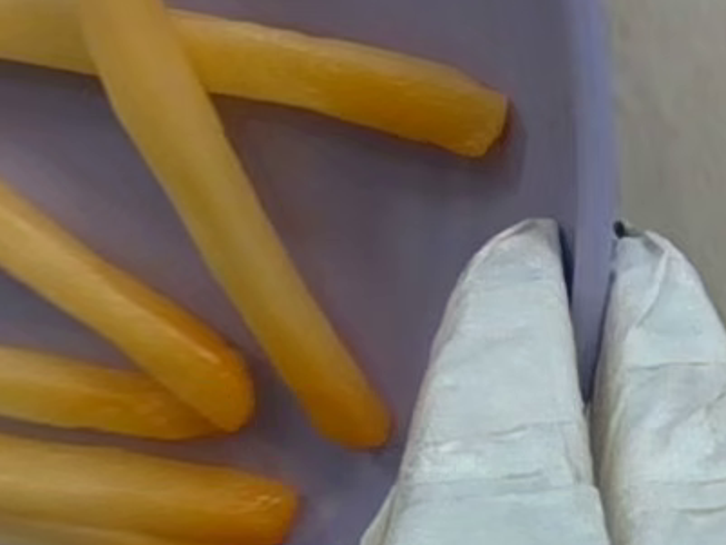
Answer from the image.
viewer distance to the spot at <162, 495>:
17.9 centimeters
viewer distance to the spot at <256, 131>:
16.7 centimeters
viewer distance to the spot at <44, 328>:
18.5 centimeters
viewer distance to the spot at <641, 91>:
15.1 centimeters
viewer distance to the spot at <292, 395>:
16.7 centimeters
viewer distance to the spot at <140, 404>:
17.9 centimeters
